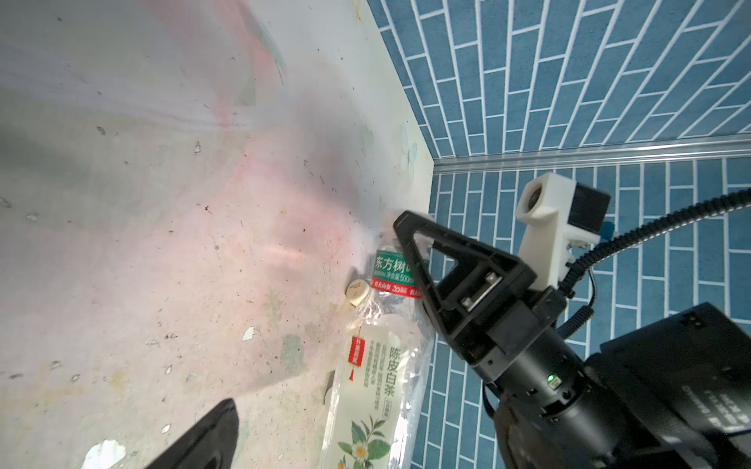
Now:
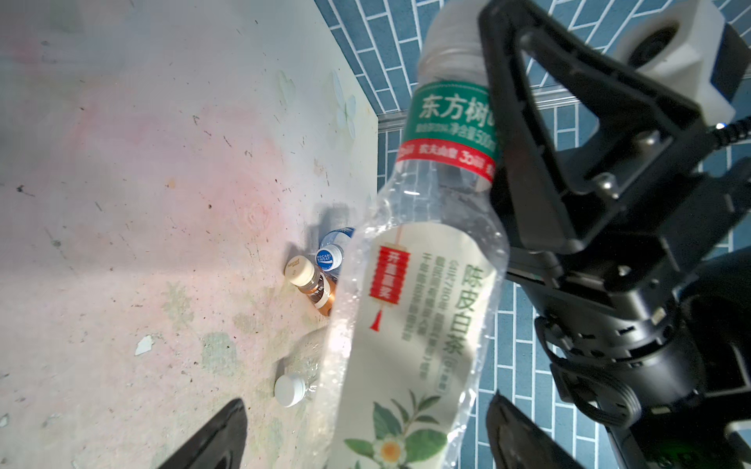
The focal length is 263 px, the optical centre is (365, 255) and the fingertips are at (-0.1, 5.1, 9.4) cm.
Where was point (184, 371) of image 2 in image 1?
[268, 362]
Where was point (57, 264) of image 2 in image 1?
[214, 262]
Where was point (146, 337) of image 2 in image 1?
[251, 327]
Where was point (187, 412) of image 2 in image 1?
[265, 399]
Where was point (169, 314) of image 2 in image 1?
[266, 312]
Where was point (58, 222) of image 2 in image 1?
[219, 233]
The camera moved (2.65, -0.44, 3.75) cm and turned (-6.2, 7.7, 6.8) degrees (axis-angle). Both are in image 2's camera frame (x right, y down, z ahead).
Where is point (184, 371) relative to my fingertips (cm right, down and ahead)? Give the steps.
Match in image 1: (268, 362)
Lens distortion: small
Corrected for the turn = (268, 362) rotated by (6.2, -7.7, -6.8) degrees = (243, 348)
Shift in x = 243 - 184 = 59 px
Pixels from centre = 243 - 365 = -122 px
Depth = (focal length × move right - pixels from centre × move ahead) / shift = (263 × 2.65 - (-122) × 3.75) / 59 = (696.95 - (-457.5)) / 59 = 1154.45 / 59 = 19.6 cm
Right of the camera ≈ -13.5 cm
Down from the camera ≈ 8.0 cm
Offset = (right, down, depth) - fingertips = (-13.5, 8.0, 19.6) - (-0.1, 5.1, 9.4) = (-13.4, 2.9, 10.2) cm
Between the fingers? no
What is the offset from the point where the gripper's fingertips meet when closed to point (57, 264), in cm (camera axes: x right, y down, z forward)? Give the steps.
Match in image 1: (214, 262)
Lens distortion: small
Corrected for the turn = (214, 262) rotated by (6.2, -7.7, -6.8) degrees = (163, 255)
Shift in x = 163 - 57 = 106 px
Pixels from centre = 163 - 365 = -202 px
Depth = (focal length × move right - pixels from centre × move ahead) / shift = (263 × 2.65 - (-202) × 3.75) / 106 = (696.95 - (-757.5)) / 106 = 1454.45 / 106 = 13.7 cm
Right of the camera ≈ -16.1 cm
Down from the camera ≈ 0.3 cm
Offset = (right, down, depth) - fingertips = (-16.1, 0.3, 13.7) - (-0.1, 5.1, 9.4) = (-16.0, -4.8, 4.3) cm
Between the fingers? no
